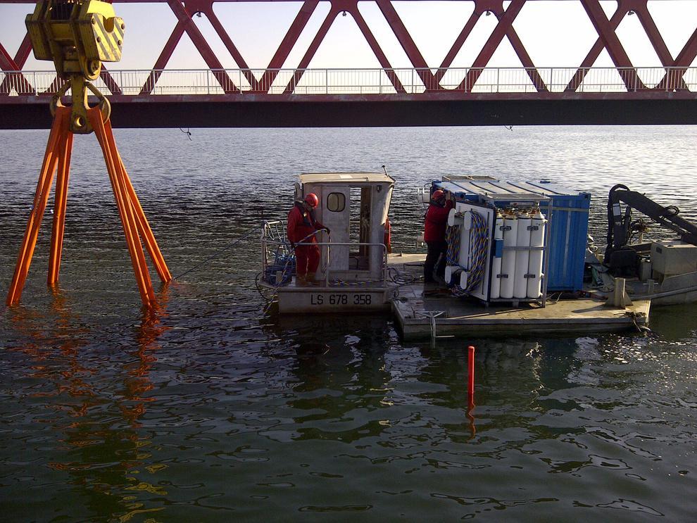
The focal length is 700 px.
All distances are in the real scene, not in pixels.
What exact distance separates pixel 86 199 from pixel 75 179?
13.2 m

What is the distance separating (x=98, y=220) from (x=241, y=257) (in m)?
10.5

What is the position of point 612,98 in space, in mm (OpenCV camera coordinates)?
(10878, -6710, 29062)

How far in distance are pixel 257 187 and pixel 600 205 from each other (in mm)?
21221

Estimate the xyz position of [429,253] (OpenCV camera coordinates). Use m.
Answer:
(1.84, -0.18, 16.05)

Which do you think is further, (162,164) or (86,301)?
(162,164)

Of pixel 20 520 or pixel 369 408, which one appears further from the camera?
pixel 369 408

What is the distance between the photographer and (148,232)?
1791 centimetres

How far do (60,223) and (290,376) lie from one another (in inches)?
344

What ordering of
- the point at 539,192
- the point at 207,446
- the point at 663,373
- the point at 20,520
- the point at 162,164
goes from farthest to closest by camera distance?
the point at 162,164
the point at 539,192
the point at 663,373
the point at 207,446
the point at 20,520

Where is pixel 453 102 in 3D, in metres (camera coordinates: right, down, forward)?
(4.46, -6.78, 30.03)

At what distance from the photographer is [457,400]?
37.6ft

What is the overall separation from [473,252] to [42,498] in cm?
886

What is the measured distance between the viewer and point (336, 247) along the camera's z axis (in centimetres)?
1536

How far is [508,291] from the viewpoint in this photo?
1409cm

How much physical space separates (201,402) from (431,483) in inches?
164

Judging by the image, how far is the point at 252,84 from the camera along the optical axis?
29688 millimetres

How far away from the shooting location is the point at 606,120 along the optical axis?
1208 inches

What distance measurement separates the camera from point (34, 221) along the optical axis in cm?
1638

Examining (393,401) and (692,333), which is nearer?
(393,401)

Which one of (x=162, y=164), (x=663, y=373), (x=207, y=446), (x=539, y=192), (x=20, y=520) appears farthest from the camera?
(x=162, y=164)

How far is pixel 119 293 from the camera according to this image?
1797 centimetres

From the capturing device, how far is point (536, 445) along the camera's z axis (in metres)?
9.94
